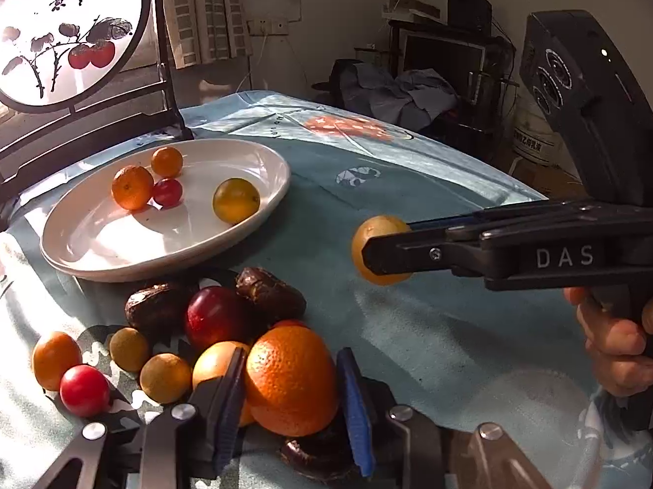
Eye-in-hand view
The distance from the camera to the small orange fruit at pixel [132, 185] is 25.9 cm.
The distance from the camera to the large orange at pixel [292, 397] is 9.7 cm.
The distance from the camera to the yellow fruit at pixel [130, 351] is 15.5 cm.
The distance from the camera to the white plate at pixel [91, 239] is 24.9 cm.
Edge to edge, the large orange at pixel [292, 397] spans 3.2 cm.
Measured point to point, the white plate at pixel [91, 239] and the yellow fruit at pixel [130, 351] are 16.0 cm apart.
